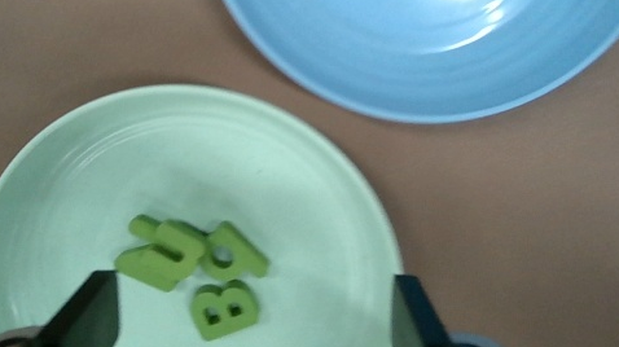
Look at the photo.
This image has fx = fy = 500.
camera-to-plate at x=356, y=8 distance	224 mm
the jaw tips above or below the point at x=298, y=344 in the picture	above
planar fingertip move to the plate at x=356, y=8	41 mm to the right / 103 mm up
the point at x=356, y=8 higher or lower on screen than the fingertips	higher
